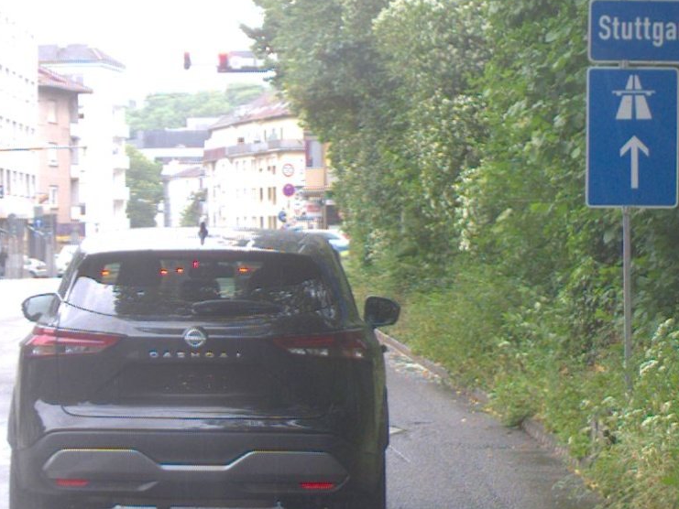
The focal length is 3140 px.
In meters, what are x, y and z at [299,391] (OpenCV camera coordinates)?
(-0.18, 0.61, 14.08)

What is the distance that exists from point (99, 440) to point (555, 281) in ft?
43.7

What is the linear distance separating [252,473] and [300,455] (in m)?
0.23

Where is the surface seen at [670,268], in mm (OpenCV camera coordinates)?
(2582, 111, 24733)

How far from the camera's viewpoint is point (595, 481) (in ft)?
64.6

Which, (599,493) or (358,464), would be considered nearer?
(358,464)

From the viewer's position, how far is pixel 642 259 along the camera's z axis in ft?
81.8

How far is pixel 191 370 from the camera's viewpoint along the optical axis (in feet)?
46.1

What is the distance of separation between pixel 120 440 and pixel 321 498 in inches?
36.9

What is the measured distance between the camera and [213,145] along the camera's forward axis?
14.1m

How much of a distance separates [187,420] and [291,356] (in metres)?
0.55

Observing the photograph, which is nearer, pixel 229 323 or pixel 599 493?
pixel 229 323

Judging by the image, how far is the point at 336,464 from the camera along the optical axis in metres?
14.0

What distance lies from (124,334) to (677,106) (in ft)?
22.7

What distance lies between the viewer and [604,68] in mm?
22200

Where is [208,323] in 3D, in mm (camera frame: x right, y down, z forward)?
(-588, 309, 14059)

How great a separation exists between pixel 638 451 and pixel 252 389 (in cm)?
603

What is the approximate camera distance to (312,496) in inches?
551

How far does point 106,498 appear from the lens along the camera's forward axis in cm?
1401

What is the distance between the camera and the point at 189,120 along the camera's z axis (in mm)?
14115
